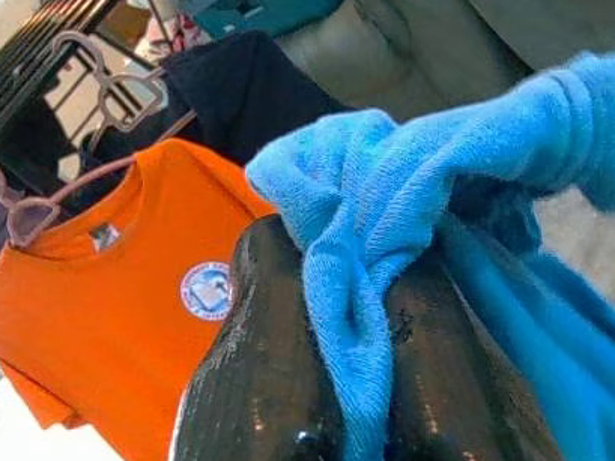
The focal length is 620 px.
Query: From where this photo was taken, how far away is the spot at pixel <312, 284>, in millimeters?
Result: 69 mm
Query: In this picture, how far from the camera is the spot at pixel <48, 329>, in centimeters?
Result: 69.5 cm
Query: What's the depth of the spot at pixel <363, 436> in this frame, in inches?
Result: 2.4 in
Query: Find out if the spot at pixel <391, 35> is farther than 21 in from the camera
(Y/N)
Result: Y
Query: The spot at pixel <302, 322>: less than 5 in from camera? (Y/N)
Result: Y
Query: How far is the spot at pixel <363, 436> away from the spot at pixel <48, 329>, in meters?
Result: 0.709 m
